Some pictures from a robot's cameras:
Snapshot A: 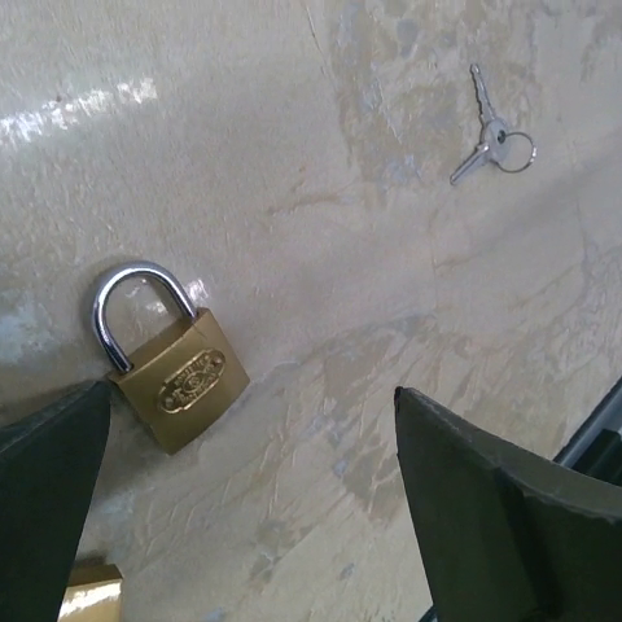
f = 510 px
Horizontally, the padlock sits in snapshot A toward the left.
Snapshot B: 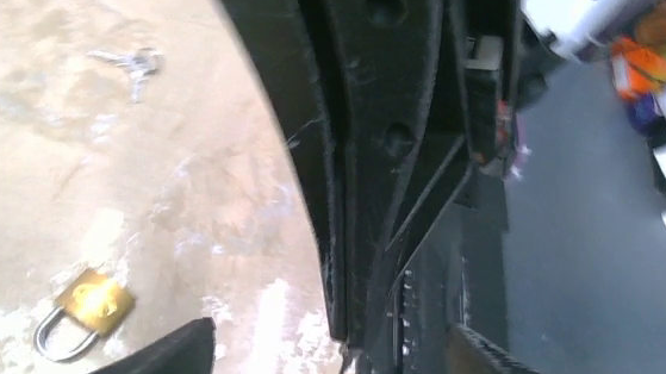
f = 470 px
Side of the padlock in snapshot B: left.
